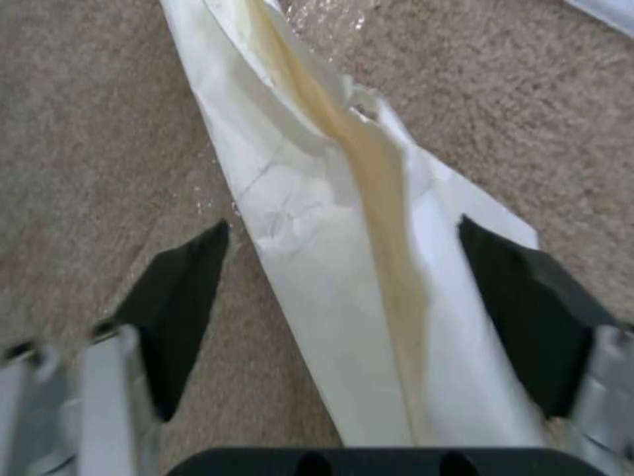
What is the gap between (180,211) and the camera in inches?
6.24

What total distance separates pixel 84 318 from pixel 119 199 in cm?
4.6

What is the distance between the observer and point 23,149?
173 millimetres

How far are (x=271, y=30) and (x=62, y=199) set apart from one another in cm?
12.6

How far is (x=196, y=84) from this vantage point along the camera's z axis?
0.500 ft

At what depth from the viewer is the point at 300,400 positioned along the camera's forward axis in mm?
138

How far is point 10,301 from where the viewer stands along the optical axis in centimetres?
15.8

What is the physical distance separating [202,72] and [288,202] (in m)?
0.066

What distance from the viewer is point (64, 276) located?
0.518ft

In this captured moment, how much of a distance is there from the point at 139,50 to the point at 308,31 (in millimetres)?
94

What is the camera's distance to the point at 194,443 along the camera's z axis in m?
0.139

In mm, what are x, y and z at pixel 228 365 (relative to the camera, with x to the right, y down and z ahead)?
(-40, 44, 144)

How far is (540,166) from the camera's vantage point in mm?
145

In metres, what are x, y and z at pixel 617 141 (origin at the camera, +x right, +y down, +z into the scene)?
(0.134, -0.031, 0.143)

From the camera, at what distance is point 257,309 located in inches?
5.78

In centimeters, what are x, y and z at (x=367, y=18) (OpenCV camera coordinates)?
(2.6, -8.4, 16.6)

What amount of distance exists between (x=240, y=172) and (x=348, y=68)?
0.220 feet

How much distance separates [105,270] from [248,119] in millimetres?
90
